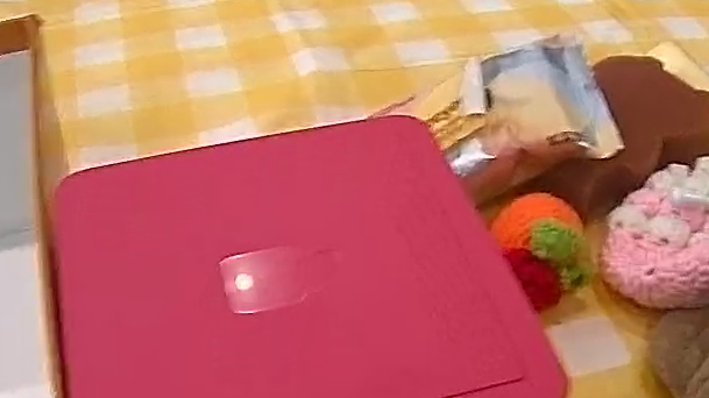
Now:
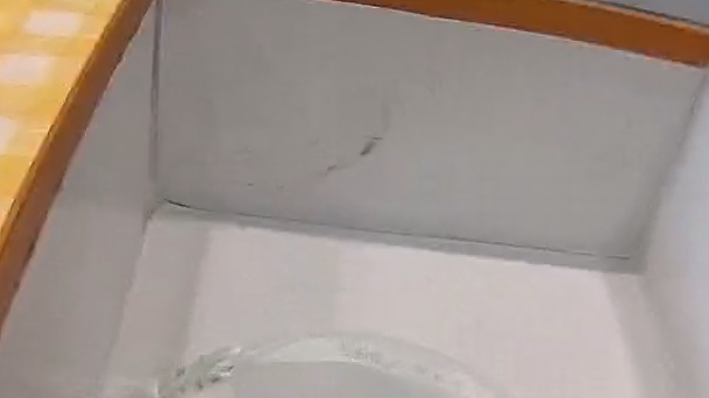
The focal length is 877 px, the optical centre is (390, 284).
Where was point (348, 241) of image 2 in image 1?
out of view
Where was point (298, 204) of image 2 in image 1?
out of view
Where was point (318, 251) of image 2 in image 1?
out of view
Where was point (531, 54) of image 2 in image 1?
out of view
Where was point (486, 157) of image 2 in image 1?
out of view
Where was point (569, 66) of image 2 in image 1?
out of view
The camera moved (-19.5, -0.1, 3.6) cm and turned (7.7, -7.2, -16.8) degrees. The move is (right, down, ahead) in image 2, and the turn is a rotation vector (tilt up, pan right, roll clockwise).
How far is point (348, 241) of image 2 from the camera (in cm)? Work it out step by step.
In image 1: out of view, so can't triangulate
Estimated depth ≈ 35.6 cm
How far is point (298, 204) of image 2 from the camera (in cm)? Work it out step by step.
In image 1: out of view, so can't triangulate
Estimated depth ≈ 35.3 cm
